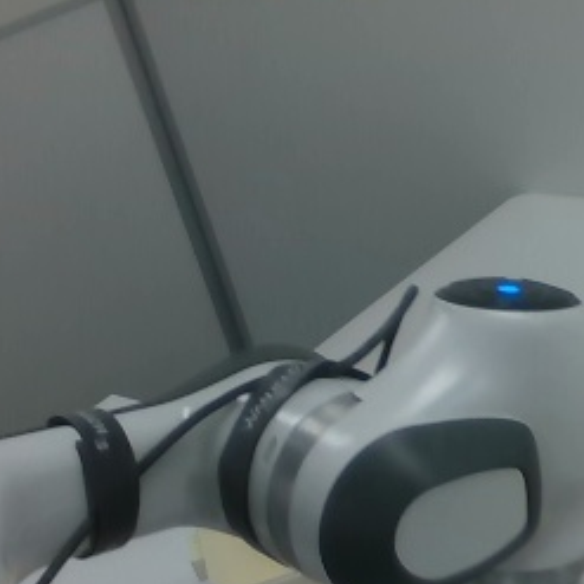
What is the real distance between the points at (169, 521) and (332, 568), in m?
0.11
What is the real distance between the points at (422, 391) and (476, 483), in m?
0.05
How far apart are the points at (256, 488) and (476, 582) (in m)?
0.12
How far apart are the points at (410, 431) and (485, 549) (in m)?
0.07
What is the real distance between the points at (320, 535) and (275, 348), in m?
0.15
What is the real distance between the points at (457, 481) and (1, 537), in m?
0.19
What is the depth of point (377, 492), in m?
0.61
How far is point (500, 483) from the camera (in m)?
0.64
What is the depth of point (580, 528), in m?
0.70
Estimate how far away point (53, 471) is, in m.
0.63
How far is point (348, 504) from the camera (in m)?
0.61
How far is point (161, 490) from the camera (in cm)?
68.0
